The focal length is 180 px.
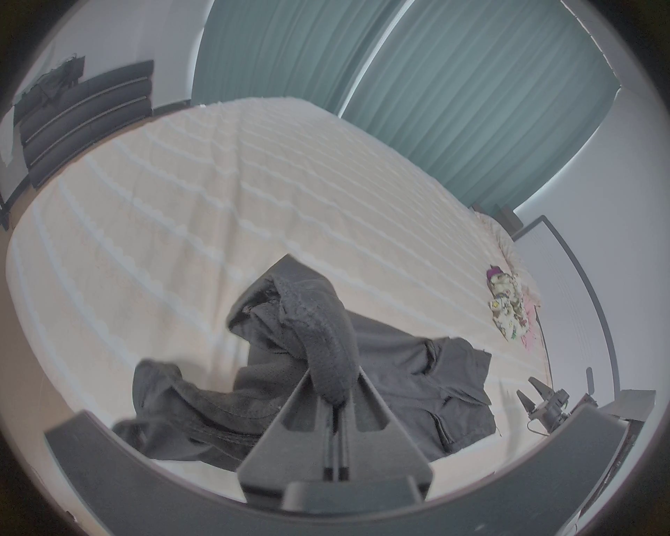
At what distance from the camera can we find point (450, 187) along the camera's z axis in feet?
4.473

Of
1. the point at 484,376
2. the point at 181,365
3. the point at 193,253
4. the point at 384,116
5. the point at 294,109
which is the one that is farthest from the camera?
the point at 384,116

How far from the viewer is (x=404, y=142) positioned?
3.960 ft

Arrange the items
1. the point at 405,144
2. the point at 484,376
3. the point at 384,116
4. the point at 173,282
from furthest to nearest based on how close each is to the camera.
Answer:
the point at 405,144 → the point at 384,116 → the point at 484,376 → the point at 173,282

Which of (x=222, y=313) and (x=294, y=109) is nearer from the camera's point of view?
(x=222, y=313)

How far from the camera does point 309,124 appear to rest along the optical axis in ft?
2.033

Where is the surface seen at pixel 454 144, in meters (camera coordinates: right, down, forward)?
(0.952, -0.972, 1.089)

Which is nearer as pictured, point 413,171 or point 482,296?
point 482,296

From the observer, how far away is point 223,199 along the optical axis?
243 millimetres

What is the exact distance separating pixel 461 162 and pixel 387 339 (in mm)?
1671

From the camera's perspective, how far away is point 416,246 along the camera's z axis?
42.5 cm

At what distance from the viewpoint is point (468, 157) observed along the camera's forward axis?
112.0cm

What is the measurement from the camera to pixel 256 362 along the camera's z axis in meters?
0.152

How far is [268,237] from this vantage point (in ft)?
0.816

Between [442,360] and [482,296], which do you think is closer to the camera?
[442,360]

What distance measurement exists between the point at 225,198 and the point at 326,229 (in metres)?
0.174

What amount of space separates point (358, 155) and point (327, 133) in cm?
16.6

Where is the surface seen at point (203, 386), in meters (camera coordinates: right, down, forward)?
(-0.121, 0.109, 0.126)

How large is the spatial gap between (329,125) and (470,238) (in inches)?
33.73

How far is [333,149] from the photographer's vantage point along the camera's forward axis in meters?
0.540

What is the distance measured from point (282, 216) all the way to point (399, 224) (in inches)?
11.87

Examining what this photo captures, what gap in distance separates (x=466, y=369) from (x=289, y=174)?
0.520m

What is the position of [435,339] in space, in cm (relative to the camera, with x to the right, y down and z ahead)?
(17.2, 12.1, 27.1)
